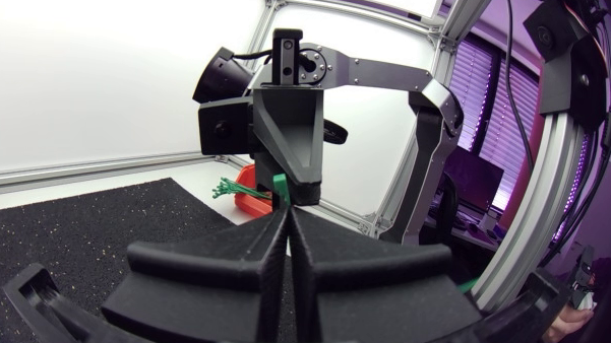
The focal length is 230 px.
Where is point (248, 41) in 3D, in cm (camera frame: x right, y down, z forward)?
(-23.2, -54.1, 82.8)

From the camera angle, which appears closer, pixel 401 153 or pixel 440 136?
pixel 440 136

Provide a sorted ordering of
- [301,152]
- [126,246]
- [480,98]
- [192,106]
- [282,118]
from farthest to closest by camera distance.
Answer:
[480,98], [192,106], [126,246], [282,118], [301,152]

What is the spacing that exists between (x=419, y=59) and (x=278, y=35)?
756 millimetres

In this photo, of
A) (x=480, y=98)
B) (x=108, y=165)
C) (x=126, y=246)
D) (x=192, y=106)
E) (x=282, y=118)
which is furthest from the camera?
(x=480, y=98)

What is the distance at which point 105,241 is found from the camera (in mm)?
284

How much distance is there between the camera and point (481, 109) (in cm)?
198.2

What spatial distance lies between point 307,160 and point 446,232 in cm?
90.6

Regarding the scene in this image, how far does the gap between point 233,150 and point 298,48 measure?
102 millimetres

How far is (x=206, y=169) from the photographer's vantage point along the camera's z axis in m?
0.808

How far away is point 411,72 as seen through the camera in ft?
1.037

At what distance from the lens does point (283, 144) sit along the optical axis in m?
0.123

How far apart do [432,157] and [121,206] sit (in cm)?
64.4

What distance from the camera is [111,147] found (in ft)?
1.590

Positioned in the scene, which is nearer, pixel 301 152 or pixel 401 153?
pixel 301 152

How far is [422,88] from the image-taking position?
1.095ft

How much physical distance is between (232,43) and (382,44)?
572 millimetres

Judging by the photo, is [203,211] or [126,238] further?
[203,211]

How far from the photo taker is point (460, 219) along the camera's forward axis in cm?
139.5

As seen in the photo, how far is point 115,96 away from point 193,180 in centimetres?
36.8

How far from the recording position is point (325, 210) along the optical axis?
2.810ft

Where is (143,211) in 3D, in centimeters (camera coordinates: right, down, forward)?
(-35.6, 9.9, 41.9)

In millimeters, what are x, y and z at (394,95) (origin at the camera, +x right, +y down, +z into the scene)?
(320, -260, 741)
